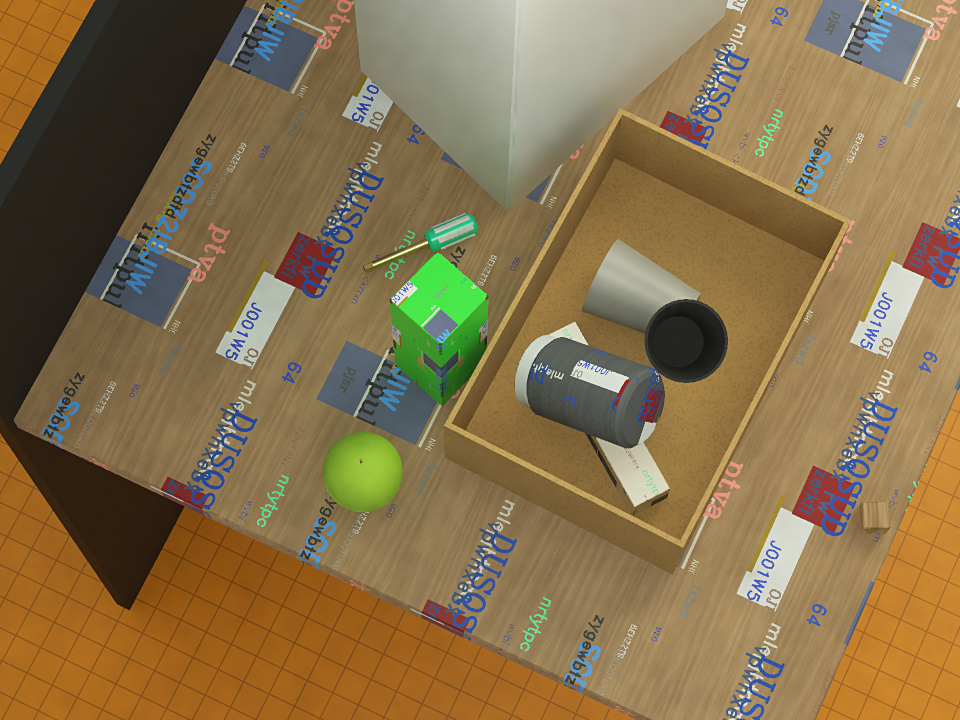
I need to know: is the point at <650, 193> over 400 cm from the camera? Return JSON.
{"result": false}
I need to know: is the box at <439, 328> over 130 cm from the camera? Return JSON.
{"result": true}
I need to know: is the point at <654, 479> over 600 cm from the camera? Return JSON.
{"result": false}
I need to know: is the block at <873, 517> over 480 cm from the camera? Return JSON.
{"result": false}
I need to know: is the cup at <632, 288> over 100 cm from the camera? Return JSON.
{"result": true}
